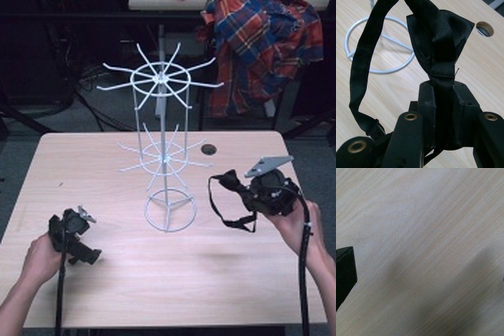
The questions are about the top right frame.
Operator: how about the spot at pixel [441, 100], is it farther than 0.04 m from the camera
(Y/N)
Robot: Y
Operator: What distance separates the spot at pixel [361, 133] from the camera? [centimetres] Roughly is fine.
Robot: 24 cm
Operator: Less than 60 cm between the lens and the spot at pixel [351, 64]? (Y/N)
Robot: Y
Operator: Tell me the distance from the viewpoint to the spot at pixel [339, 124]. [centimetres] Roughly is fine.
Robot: 24 cm
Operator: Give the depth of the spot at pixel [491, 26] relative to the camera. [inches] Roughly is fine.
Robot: 15 in
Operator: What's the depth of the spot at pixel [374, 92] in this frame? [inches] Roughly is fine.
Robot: 11 in
